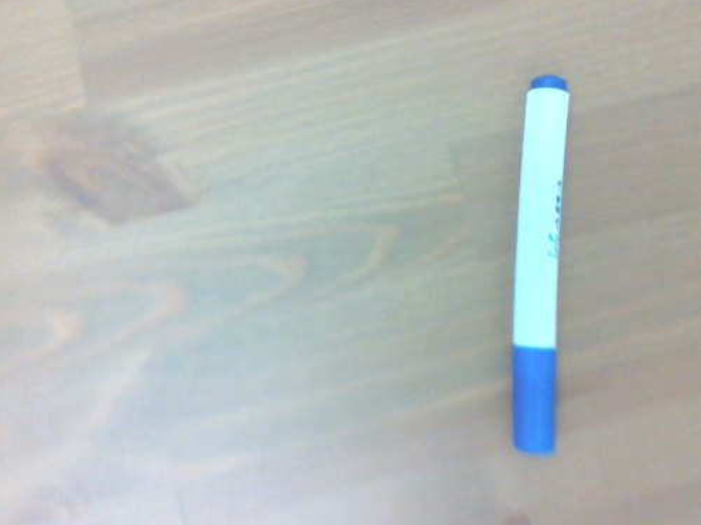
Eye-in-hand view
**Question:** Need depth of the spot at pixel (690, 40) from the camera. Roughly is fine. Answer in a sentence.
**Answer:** The z-distance from the camera to the spot at pixel (690, 40) is 32 cm.

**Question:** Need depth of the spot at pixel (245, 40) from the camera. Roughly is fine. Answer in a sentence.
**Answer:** The z-distance from the camera to the spot at pixel (245, 40) is 33 cm.

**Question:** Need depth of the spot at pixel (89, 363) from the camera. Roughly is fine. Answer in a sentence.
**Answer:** The z-distance from the camera to the spot at pixel (89, 363) is 32 cm.

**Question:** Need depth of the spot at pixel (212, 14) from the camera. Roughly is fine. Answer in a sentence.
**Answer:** The z-distance from the camera to the spot at pixel (212, 14) is 33 cm.

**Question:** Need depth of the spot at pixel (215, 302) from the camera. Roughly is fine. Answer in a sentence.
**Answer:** The z-distance from the camera to the spot at pixel (215, 302) is 32 cm.

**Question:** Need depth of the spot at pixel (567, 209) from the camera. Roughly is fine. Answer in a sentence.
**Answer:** The z-distance from the camera to the spot at pixel (567, 209) is 32 cm.

